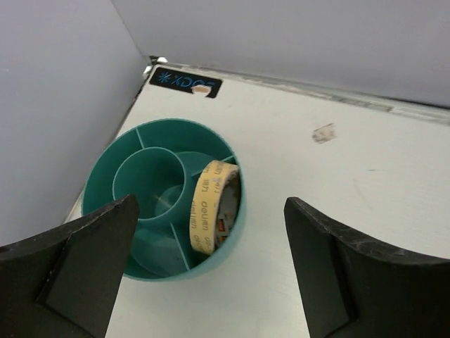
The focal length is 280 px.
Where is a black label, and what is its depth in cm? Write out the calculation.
Location: (185, 82)
Endpoints: (183, 92), (188, 72)
Apparent size = sqrt((188 - 183)^2 + (92 - 72)^2) = 21 px
Real size ≈ 3.2 cm
Depth = focal length * real size / apparent size = 280 * 3.2 / 21 = 42.7 cm
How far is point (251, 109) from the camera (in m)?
0.372
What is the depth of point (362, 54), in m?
0.323
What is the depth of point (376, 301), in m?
0.063
